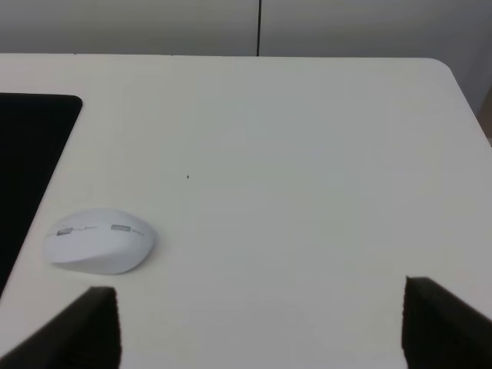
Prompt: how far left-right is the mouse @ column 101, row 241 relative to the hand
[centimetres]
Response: For the mouse @ column 101, row 241: 12.2 cm to the left.

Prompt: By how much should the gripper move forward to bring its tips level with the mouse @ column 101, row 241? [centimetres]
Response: I'd say 24.0 cm.

